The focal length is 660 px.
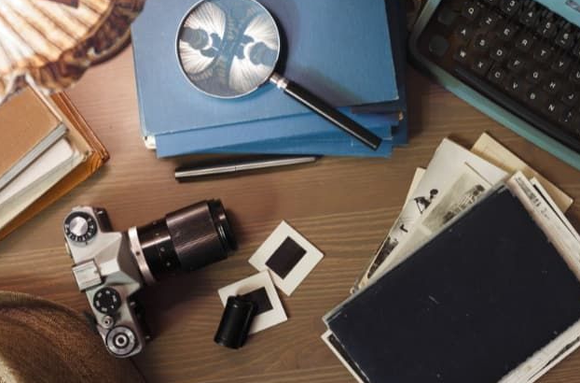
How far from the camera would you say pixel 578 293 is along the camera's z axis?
82 centimetres

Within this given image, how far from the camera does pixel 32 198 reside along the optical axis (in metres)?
0.83

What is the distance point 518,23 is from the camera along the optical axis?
0.80m

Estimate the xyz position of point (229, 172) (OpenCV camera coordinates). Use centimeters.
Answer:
(-8, -3, 87)

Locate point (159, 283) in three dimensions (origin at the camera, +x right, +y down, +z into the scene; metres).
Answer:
(-0.17, 0.12, 0.87)

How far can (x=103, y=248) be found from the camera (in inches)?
30.8

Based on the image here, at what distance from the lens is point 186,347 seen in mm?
871

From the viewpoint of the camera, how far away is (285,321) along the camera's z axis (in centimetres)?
87

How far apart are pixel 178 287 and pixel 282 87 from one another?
0.99 ft

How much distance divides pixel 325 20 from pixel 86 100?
0.33m

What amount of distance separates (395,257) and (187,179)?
291 mm

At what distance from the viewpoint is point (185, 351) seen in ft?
2.86

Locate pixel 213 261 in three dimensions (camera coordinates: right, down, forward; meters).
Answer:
(-0.09, 0.09, 0.82)

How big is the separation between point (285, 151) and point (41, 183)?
31 centimetres

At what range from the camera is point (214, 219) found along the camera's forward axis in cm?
80

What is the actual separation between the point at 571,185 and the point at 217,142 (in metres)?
0.46

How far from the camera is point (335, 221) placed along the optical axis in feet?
2.85

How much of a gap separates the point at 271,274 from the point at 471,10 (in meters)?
0.42
